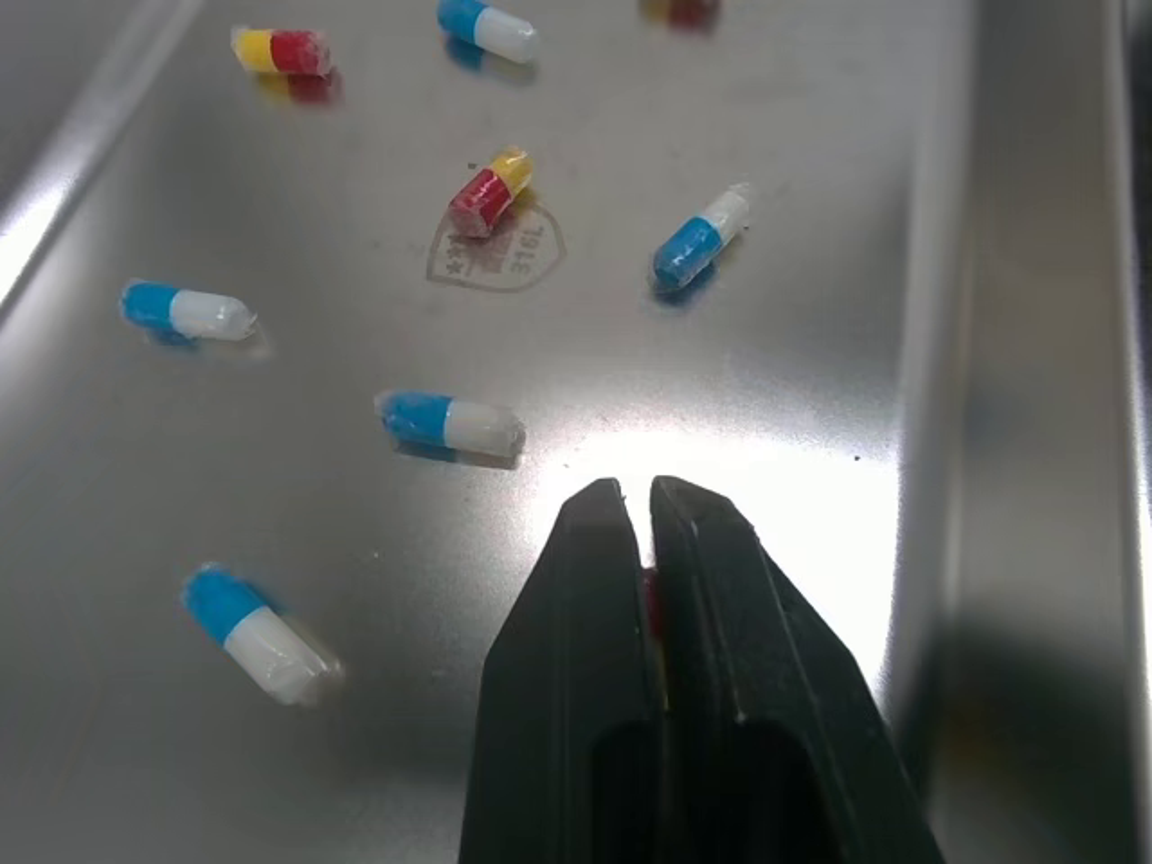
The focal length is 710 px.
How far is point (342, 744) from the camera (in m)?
0.10
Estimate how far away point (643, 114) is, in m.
0.14
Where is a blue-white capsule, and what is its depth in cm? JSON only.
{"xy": [157, 306], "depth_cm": 11.7}
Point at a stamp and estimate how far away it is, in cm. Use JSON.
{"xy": [506, 261], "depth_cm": 12.5}
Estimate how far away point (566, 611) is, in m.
0.07
